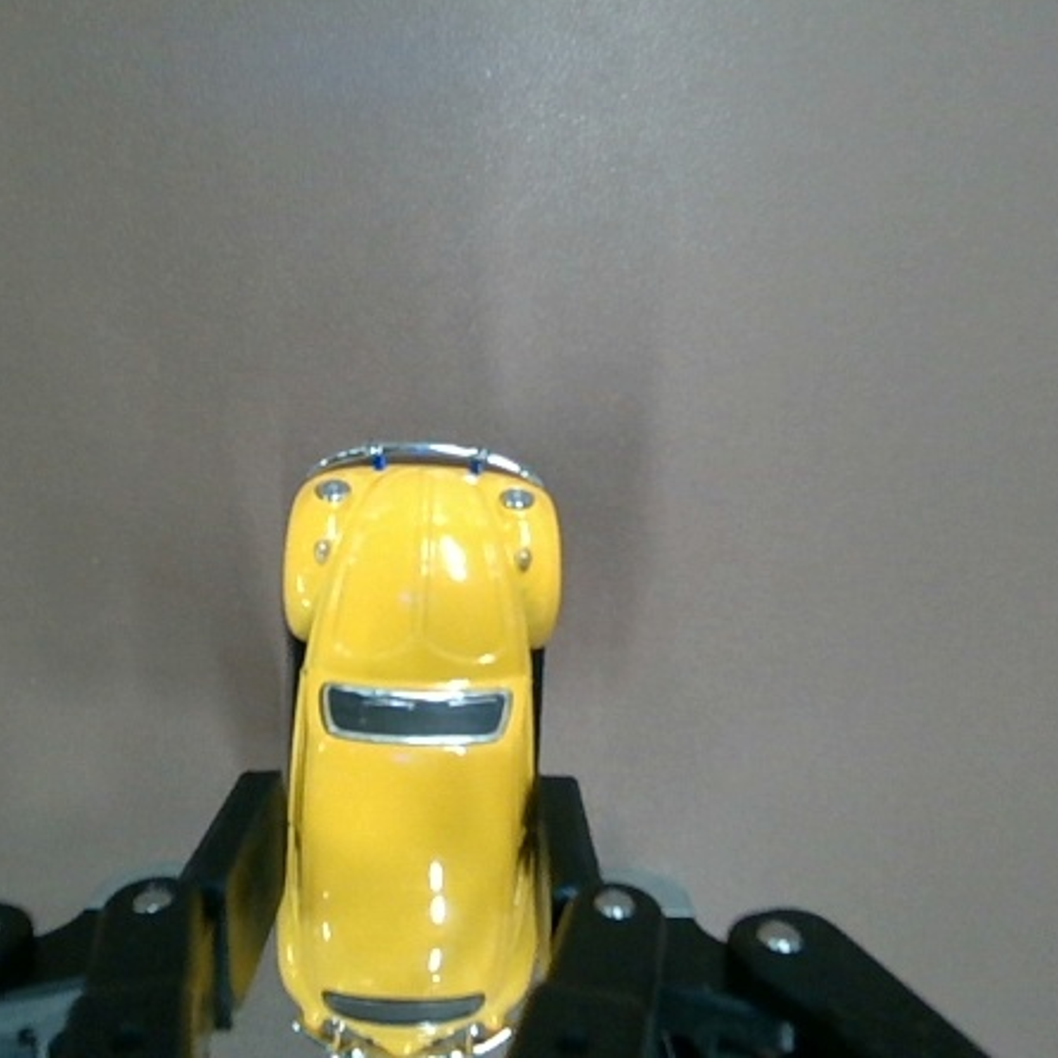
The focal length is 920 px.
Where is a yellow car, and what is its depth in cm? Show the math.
Pixel: (422, 581)
Endpoints: (291, 749), (536, 752)
Apparent span = sqrt((536 - 291)^2 + (752 - 749)^2) = 245 px
Physical span ≈ 3.9 cm
Distance = focal length * physical span / apparent span = 920 * 3.9 / 245 = 14.6 cm
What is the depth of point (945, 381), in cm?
17.8
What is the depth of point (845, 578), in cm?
17.9
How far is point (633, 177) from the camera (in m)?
0.17
